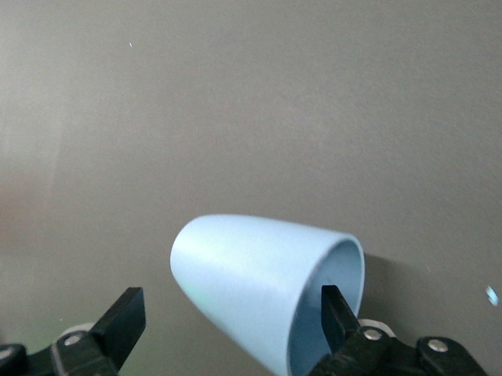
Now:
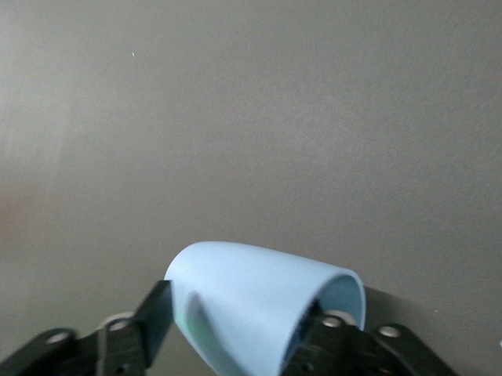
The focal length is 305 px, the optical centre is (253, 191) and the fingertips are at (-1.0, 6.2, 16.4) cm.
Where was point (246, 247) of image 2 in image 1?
[249, 219]
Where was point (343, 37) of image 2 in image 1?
[337, 18]
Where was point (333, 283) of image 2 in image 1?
[335, 249]
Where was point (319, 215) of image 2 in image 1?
[317, 188]
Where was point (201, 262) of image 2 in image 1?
[207, 232]
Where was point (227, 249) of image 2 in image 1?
[231, 220]
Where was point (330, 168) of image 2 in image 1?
[326, 142]
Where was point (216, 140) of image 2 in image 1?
[216, 123]
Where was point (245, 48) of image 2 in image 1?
[242, 33]
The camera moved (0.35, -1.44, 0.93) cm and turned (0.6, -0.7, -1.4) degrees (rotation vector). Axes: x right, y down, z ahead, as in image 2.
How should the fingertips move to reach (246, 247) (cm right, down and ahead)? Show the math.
In image 1: (249, 219)
Lens distortion: small
With the camera's turn undone = (249, 219) rotated by (-0.6, 0.7, 1.4) degrees = (252, 222)
Disparity in y = 222 - 247 = -25 px
Pixels from centre = 222 - 191 = 31 px
Depth = (focal length * move down - pixels from centre * move ahead) / disparity = (305 * (-1.44) - 31 * 0.93) / (-25) = (-439.2 - 28.83) / (-25) = -468.03 / (-25) = 18.7 cm
Right of the camera = (x - centre x) * depth / focal length = (246 - 253) * 18.7 / 305 = -0.4 cm
Down from the camera = (y - centre y) * depth / focal length = (247 - 191) * 18.7 / 305 = 3.4 cm
Offset = (right, down, depth) - fingertips = (-0.4, 3.4, 18.7) - (-1.0, 6.2, 16.4) = (0.6, -2.8, 2.3) cm
Between the fingers? no
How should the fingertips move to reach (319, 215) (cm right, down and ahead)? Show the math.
In image 1: (317, 188)
Lens distortion: small
With the camera's turn undone = (317, 188) rotated by (-0.6, 0.7, 1.4) degrees = (321, 193)
Disparity in y = 193 - 215 = -22 px
Pixels from centre = 193 - 191 = 2 px
Depth = (focal length * move down - pixels from centre * move ahead) / disparity = (305 * (-1.44) - 2 * 0.93) / (-22) = (-439.2 - 1.86) / (-22) = -441.06 / (-22) = 20.0 cm
Right of the camera = (x - centre x) * depth / focal length = (319 - 253) * 20.0 / 305 = 4.3 cm
Down from the camera = (y - centre y) * depth / focal length = (215 - 191) * 20.0 / 305 = 1.6 cm
Offset = (right, down, depth) - fingertips = (4.3, 1.6, 20.0) - (-1.0, 6.2, 16.4) = (5.3, -4.6, 3.6) cm
Between the fingers? no
